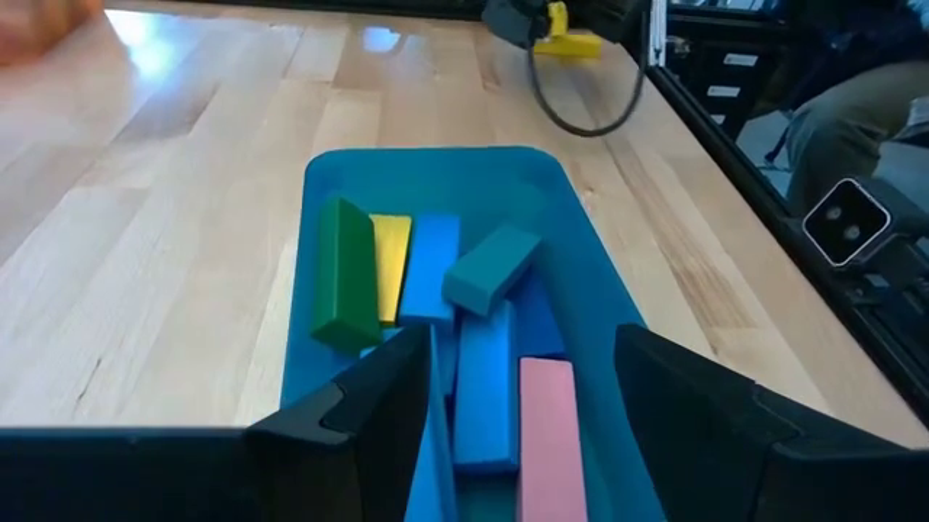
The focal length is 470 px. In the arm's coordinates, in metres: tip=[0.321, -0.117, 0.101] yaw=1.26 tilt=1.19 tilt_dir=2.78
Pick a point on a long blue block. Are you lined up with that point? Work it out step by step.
Long blue block: pixel (485, 441)
Where the gripper would land if lowered vertically: (467, 521)
Gap right in the picture ≈ 0.004 m
Gap up in the picture ≈ 0.019 m
Picture right, in the arm's axes = (cos(yaw), sin(yaw)) = (cos(1.26), sin(1.26)) = (0.306, 0.952)
Picture up, in the arm's axes = (-sin(yaw), cos(yaw)) = (-0.952, 0.306)
Move = gap right × picture right + gap up × picture up = 0.004 × (0.306, 0.952) + 0.019 × (-0.952, 0.306) = (-0.017, 0.010) m
New position = tip + move = (0.321, -0.117) + (-0.017, 0.010) = (0.304, -0.107) m
Distance to move = √((-0.017)² + 0.010²) = 0.01972 m
Lined up (within 0.02 m)? 0.01972 < 0.02, so yes
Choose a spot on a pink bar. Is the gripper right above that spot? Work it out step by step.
Pink bar: pixel (553, 500)
Where the gripper would land if lowered vertically: (467, 521)
Gap right in the picture ≈ 0.028 m
Gap up in the picture ≈ 0.000 m
Picture right, in the arm's axes = (cos(yaw), sin(yaw)) = (cos(1.26), sin(1.26)) = (0.306, 0.952)
Picture up, in the arm's axes = (-sin(yaw), cos(yaw)) = (-0.952, 0.306)
Move = gap right × picture right + gap up × picture up = 0.028 × (0.306, 0.952) + 0.000 × (-0.952, 0.306) = (0.009, 0.027) m
New position = tip + move = (0.321, -0.117) + (0.009, 0.027) = (0.330, -0.090) m
Distance to move = √(0.009² + 0.027²) = 0.028 m
Lined up (within 0.02 m)? 0.028 ≥ 0.02, so no
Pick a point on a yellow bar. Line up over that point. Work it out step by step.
Yellow bar: pixel (392, 225)
Where the gripper would land if lowered vertically: (467, 521)
Gap right in the picture ≈ -0.042 m
Gap up in the picture ≈ 0.118 m
Picture right, in the arm's axes = (cos(yaw), sin(yaw)) = (cos(1.26), sin(1.26)) = (0.306, 0.952)
Picture up, in the arm's axes = (-sin(yaw), cos(yaw)) = (-0.952, 0.306)
Move = gap right × picture right + gap up × picture up = -0.042 × (0.306, 0.952) + 0.118 × (-0.952, 0.306) = (-0.125, -0.004) m
New position = tip + move = (0.321, -0.117) + (-0.125, -0.004) = (0.196, -0.121) m
Distance to move = √((-0.125)² + (-0.004)²) = 0.125 m
Lined up to begin with (within 0.02 m)? 0.125 ≥ 0.02, so no
